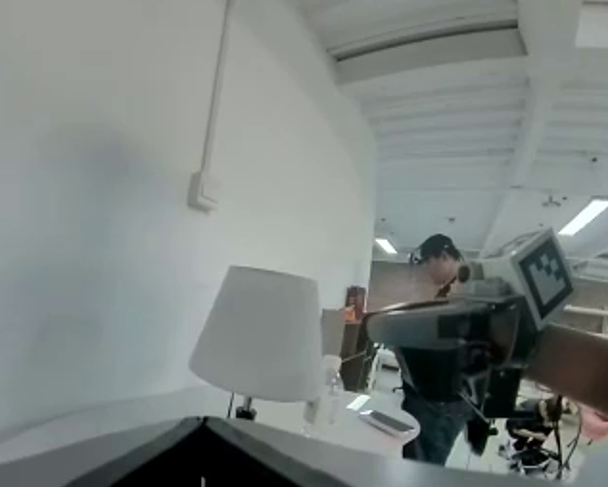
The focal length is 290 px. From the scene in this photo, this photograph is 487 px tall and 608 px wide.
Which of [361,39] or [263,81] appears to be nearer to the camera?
[263,81]

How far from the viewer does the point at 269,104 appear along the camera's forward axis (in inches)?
47.18

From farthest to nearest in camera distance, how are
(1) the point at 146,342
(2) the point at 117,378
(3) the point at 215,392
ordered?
1. (3) the point at 215,392
2. (1) the point at 146,342
3. (2) the point at 117,378

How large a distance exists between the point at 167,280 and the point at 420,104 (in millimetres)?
2337

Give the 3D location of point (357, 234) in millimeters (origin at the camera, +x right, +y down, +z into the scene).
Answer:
(371, -61, 2084)

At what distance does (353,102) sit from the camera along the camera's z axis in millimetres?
2173

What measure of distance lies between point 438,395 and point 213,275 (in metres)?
0.741

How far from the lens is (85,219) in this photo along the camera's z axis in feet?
1.676

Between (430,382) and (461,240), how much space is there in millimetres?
5023

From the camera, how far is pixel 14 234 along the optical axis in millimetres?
370

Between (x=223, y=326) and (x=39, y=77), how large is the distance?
2.141 feet

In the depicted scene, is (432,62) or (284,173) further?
(432,62)

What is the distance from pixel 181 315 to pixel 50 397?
41.4 cm

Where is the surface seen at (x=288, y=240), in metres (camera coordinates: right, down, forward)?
(-0.065, -0.013, 1.282)

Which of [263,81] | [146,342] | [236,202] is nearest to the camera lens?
[146,342]

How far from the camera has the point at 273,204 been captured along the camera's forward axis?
1.187 meters

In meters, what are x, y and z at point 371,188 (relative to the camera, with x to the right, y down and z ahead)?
(0.536, -0.432, 2.395)

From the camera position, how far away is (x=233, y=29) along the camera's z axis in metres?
1.007

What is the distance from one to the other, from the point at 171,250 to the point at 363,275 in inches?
67.03

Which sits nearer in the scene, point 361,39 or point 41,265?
point 41,265

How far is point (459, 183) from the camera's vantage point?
3.254m

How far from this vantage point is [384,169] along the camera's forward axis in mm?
3229

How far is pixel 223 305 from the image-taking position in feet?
1.426
